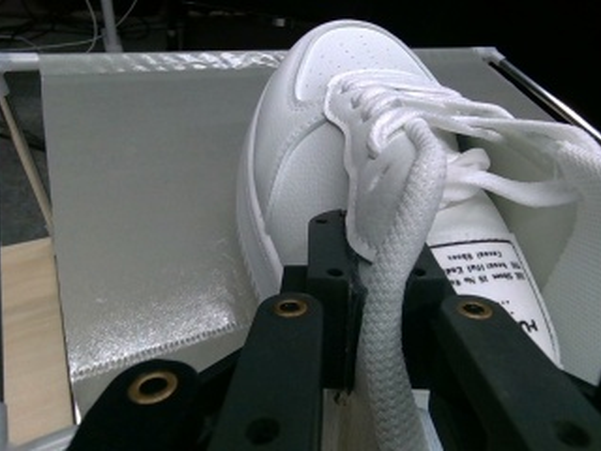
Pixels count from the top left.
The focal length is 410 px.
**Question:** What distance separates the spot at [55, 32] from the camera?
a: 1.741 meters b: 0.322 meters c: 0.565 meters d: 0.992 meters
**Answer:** a

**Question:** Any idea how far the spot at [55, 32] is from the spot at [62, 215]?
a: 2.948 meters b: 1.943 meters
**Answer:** b

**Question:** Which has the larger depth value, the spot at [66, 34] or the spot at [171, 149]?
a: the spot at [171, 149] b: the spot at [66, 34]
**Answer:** b

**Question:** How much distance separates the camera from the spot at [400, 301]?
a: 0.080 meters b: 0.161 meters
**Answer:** a

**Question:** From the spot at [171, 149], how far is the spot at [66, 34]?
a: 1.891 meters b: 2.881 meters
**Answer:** a

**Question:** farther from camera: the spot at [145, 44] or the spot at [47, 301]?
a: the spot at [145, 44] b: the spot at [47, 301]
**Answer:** a

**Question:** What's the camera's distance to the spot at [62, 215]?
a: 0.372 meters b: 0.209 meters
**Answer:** b

